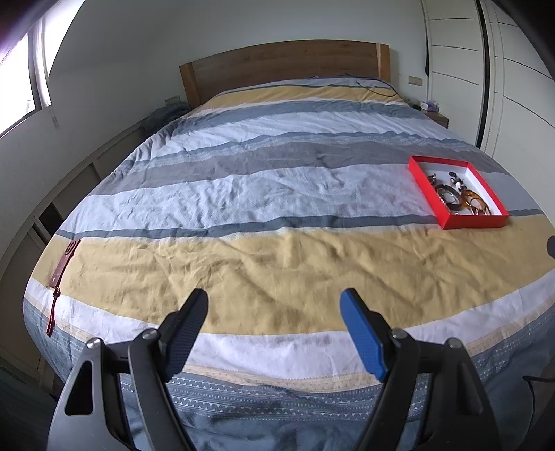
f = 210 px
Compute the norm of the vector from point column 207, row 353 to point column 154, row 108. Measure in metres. approx. 2.300 m
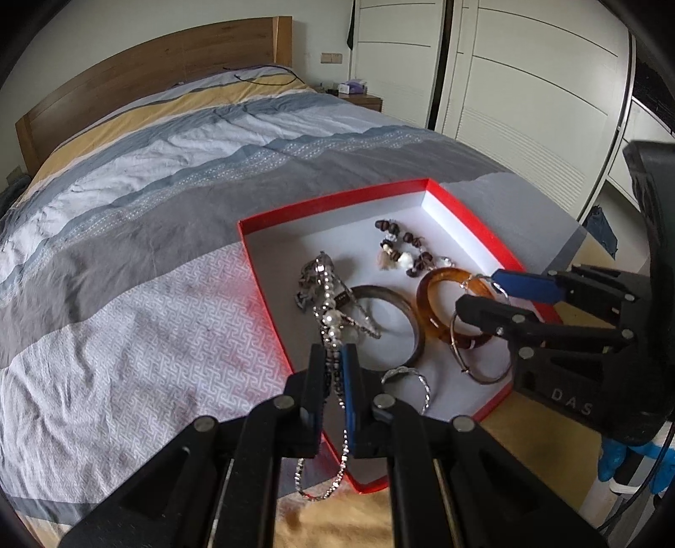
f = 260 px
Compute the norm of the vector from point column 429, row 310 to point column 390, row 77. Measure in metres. approx. 1.677 m
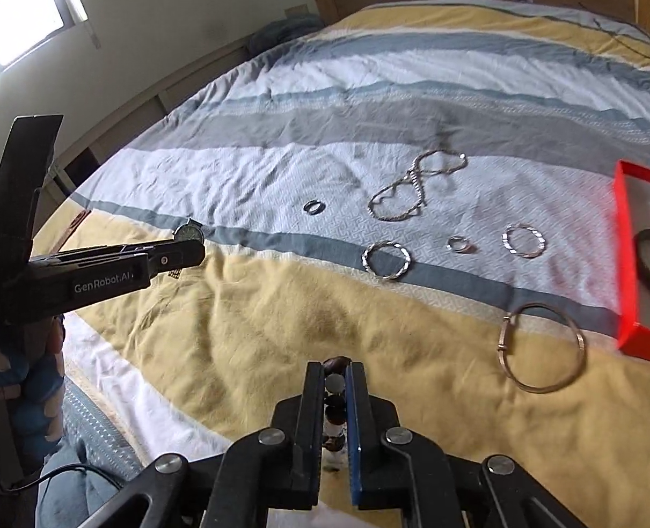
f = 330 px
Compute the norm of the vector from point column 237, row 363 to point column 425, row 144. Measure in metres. approx. 0.334 m
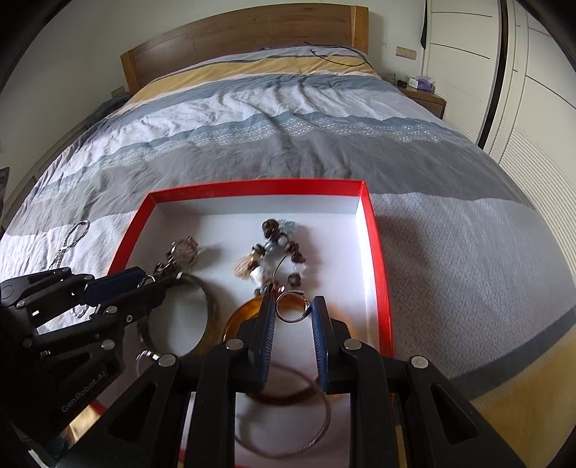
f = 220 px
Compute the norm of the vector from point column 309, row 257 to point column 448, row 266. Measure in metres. approx. 0.122 m
